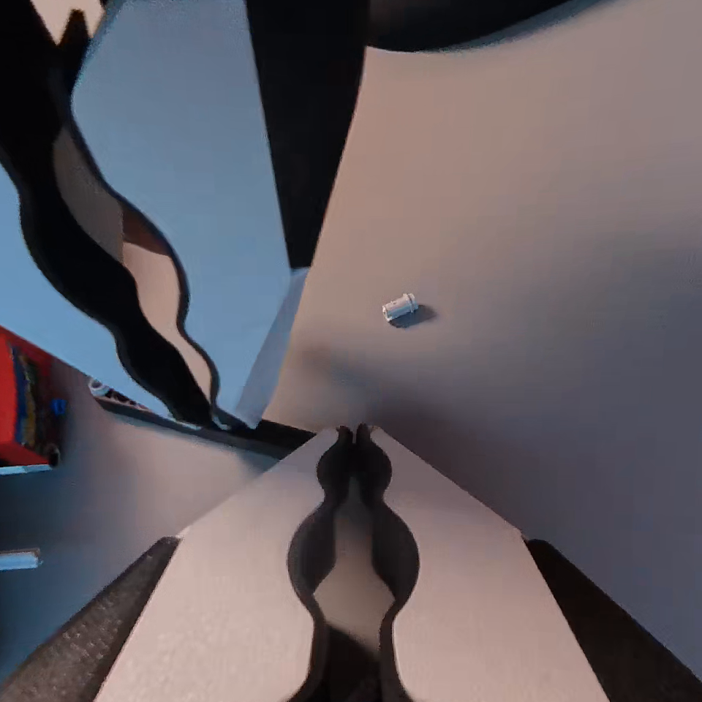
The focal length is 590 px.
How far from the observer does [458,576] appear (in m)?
0.08

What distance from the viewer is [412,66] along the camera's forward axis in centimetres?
23.5

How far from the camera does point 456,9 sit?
230mm

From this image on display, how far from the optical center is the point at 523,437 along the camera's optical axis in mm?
157

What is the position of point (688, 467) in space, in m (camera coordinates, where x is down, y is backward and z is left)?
(0.031, -0.147, -0.086)

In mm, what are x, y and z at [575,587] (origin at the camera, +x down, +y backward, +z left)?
(35, -81, -33)

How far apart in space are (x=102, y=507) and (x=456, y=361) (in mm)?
108

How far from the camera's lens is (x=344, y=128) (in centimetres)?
8.8

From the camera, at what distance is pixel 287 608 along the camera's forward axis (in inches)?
3.02

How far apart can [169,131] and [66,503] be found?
0.385 feet

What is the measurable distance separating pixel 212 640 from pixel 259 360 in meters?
0.06

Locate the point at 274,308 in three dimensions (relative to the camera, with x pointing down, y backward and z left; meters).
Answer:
(-0.006, -0.112, 0.014)

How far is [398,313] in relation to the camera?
179 millimetres

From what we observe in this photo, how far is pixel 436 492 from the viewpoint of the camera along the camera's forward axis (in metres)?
0.10

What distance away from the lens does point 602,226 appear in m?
0.19
